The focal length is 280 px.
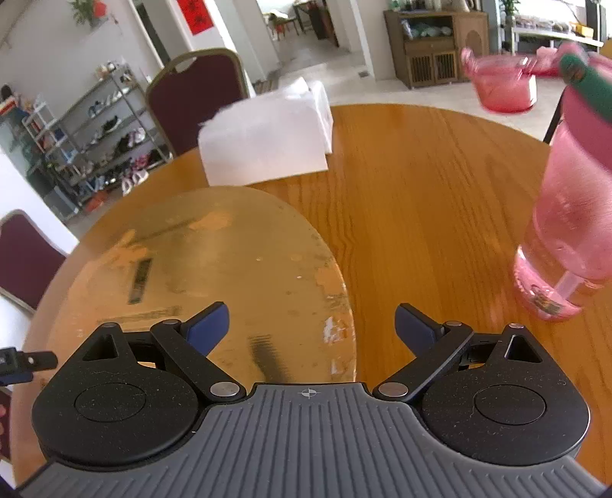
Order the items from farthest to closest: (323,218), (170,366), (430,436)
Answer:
(323,218) → (170,366) → (430,436)

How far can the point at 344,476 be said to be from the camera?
0.04 m

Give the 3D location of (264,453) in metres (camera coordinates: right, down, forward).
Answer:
(-0.008, 0.037, 0.041)

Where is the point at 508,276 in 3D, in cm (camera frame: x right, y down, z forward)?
(15.4, 2.1, 18.1)

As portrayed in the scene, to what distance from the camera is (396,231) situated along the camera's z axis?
0.806ft

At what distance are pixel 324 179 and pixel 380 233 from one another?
111 millimetres

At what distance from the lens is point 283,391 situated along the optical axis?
58 millimetres

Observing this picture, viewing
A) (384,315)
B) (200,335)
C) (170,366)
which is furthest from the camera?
(384,315)

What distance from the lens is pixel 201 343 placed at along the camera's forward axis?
3.94 inches

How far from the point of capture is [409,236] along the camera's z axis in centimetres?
23.8

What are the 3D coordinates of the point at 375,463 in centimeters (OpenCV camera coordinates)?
(1.1, 3.7, 3.8)

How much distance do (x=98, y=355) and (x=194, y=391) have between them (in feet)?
0.13

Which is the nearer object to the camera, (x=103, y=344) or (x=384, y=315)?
(x=103, y=344)

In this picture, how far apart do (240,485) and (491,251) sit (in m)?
0.23

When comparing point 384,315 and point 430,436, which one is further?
point 384,315

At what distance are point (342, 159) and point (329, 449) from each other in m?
0.33

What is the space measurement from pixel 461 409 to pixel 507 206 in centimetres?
23.4

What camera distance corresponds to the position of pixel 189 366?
6.6 cm

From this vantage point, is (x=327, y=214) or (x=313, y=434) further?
(x=327, y=214)

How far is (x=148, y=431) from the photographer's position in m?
0.04

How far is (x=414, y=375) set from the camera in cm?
6.3

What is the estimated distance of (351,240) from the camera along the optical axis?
259 millimetres
